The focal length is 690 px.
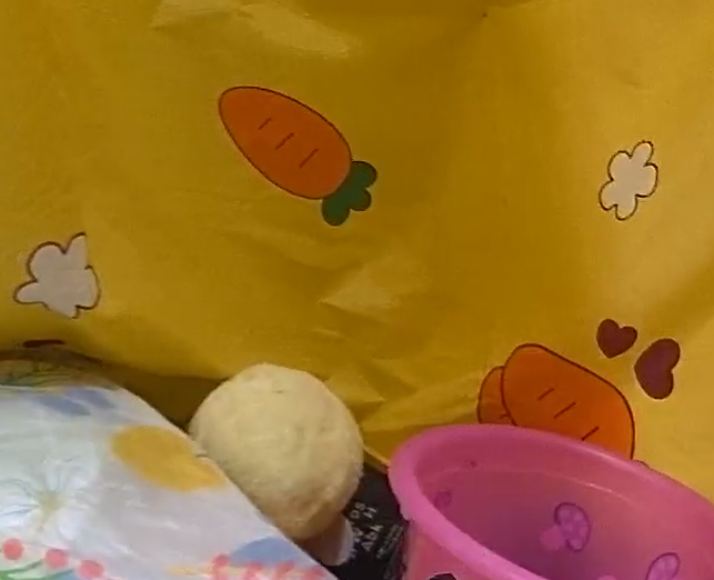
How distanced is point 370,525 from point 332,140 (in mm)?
344

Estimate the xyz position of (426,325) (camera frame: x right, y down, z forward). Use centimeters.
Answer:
(7.1, 3.3, 68.4)

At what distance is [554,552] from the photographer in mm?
463

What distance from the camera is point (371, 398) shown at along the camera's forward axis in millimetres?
704

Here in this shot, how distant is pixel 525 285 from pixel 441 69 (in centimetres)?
21.5

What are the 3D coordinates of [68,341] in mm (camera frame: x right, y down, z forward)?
(-221, 37, 486)

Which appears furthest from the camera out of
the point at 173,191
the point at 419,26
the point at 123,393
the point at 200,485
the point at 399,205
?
the point at 399,205

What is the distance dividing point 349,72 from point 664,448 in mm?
419

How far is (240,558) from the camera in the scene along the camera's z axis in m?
0.344

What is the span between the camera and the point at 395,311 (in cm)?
68.0

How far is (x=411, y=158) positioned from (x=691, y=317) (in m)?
0.296

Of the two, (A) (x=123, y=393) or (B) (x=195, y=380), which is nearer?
(A) (x=123, y=393)

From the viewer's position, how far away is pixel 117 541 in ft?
1.045

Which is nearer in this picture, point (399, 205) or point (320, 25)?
point (320, 25)

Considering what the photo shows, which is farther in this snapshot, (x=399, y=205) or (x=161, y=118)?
(x=399, y=205)

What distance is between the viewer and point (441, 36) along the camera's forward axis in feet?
2.048

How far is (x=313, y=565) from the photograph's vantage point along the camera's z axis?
0.353 m

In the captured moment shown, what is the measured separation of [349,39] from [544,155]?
20.1cm

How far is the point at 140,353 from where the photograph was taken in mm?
511

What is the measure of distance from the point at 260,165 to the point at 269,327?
150 mm

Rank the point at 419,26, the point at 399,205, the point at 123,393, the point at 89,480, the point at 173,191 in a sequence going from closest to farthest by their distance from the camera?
the point at 89,480, the point at 123,393, the point at 173,191, the point at 419,26, the point at 399,205

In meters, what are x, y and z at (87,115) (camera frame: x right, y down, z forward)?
(-0.175, -0.124, 0.425)

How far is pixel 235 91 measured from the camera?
1.816 ft
